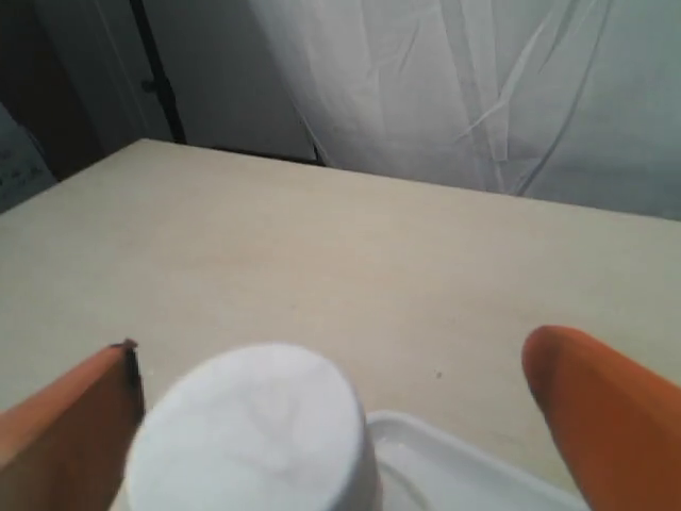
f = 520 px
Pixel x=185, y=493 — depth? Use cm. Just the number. 7.0
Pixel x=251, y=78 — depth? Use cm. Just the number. 111.4
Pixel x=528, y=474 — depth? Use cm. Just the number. 6.6
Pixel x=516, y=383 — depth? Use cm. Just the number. 35.7
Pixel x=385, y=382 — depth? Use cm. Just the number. 37.6
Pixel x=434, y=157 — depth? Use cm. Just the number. 66.3
